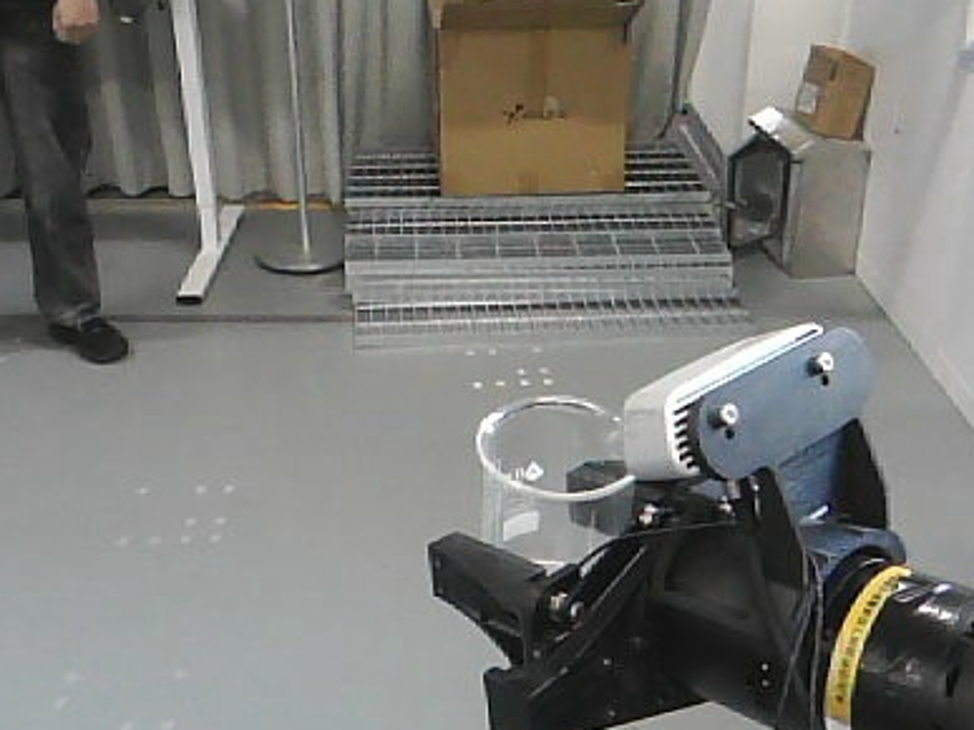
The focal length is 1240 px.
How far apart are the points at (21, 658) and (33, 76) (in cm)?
129.7
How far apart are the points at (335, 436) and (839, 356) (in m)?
2.20
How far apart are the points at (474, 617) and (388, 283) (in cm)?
270.3
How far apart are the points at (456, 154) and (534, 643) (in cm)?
291.8
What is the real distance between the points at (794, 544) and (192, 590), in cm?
194.3
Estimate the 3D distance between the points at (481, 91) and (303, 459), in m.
1.13
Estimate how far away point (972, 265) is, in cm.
261.6
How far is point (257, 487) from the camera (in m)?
2.44
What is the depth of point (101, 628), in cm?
203.2
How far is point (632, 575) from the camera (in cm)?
36.6
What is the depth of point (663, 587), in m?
0.36
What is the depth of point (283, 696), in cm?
189.9
